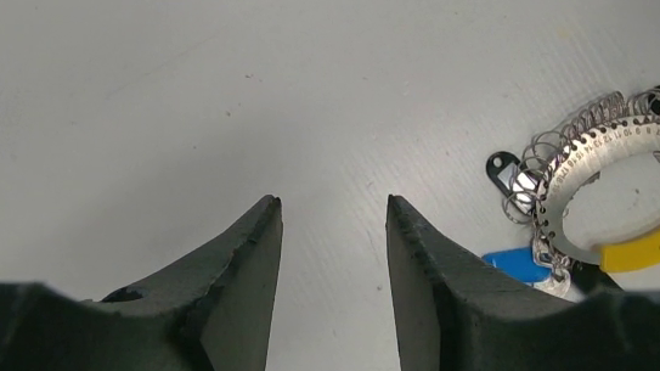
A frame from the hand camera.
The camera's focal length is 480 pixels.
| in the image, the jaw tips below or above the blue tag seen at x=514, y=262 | above |
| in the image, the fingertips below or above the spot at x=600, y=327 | above |
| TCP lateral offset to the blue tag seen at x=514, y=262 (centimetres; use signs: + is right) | 11.3 |
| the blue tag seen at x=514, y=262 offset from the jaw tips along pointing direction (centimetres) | 5.6 |
